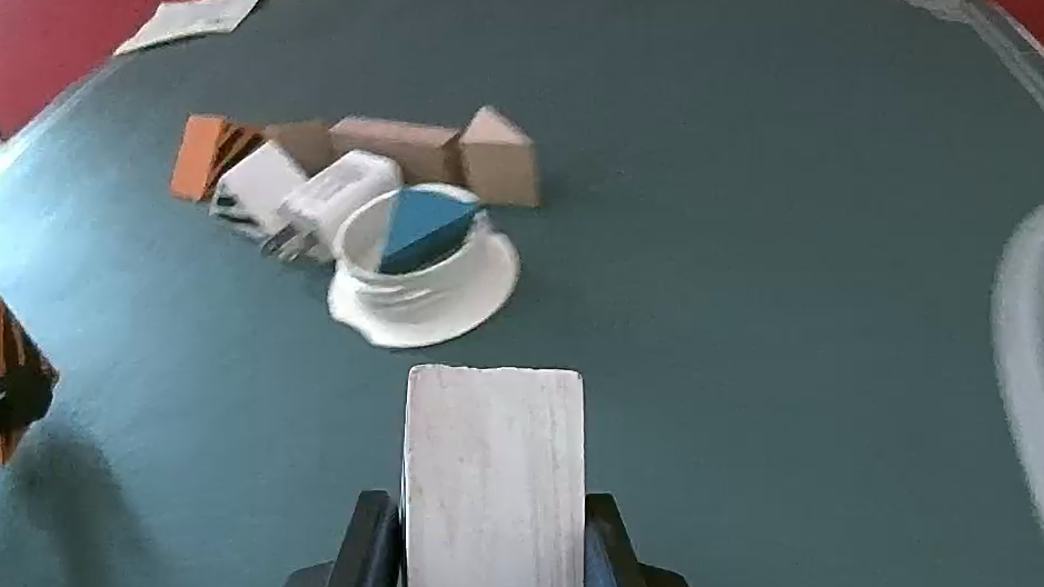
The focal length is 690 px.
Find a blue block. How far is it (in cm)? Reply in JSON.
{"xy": [426, 228], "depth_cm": 20.0}
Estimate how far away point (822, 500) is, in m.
0.16
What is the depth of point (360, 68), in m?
0.39
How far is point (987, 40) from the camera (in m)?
0.34
